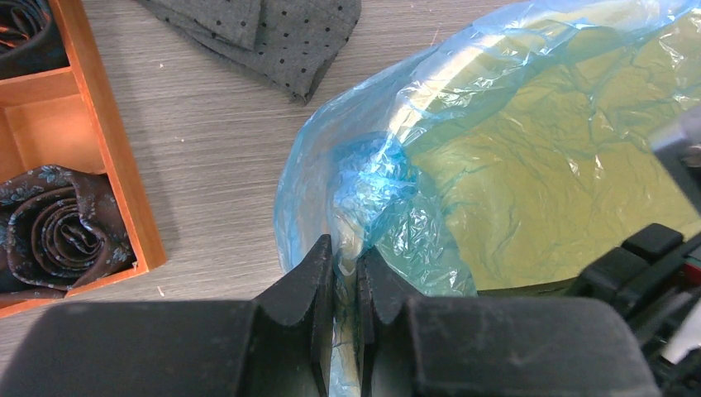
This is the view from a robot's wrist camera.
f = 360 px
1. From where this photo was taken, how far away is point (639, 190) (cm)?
It's 23.0 cm away.
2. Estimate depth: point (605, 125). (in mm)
222 mm, roughly.
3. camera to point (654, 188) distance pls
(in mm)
Close to 222 mm.
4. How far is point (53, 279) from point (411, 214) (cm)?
I'd say 29.6 cm.
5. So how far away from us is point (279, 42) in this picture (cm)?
I'd estimate 32.6 cm.
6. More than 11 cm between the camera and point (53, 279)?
Yes
